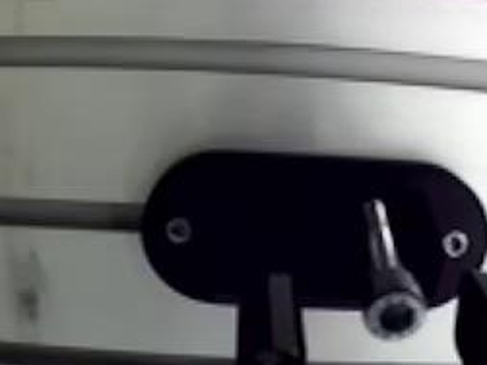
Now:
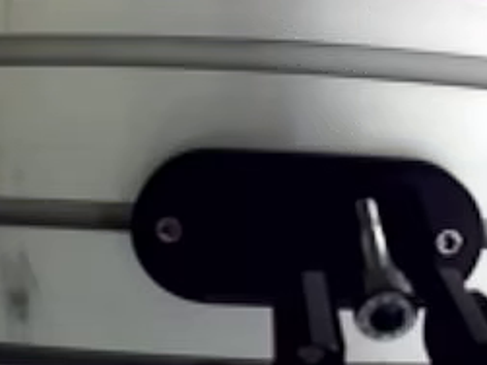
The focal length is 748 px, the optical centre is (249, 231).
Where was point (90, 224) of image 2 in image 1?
[100, 224]
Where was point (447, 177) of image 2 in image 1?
[454, 180]
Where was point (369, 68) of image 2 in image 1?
[376, 72]
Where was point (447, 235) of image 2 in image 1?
[453, 237]
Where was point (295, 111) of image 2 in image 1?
[304, 114]
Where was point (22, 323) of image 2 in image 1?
[31, 323]
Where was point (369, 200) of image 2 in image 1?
[377, 202]
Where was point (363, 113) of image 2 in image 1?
[371, 116]
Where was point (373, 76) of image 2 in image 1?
[380, 80]
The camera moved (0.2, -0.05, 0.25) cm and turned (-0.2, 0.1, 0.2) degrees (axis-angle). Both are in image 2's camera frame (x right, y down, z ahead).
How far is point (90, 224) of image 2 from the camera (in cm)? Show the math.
Match in image 1: (100, 224)
Lens distortion: small
Without the rotation = (100, 224) rotated by (0.2, -0.1, -0.2) degrees = (99, 222)
Shift in x = 99 - 90 = 9 px, too small to triangulate
Depth ~ 22.8 cm
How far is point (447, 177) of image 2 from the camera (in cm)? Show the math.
Match in image 1: (454, 180)
Lens distortion: too large to triangulate
Depth ~ 21.3 cm
